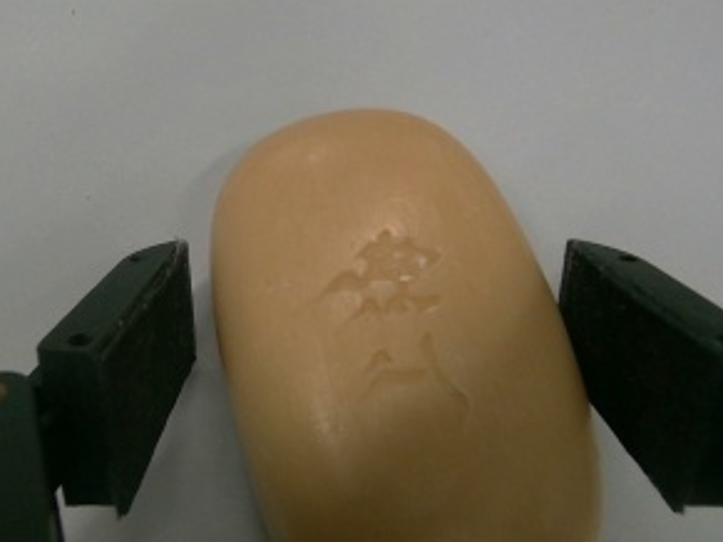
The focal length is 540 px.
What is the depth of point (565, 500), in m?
0.078
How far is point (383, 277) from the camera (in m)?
0.086
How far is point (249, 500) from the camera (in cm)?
9.8
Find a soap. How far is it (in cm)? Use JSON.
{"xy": [411, 404], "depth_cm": 7.9}
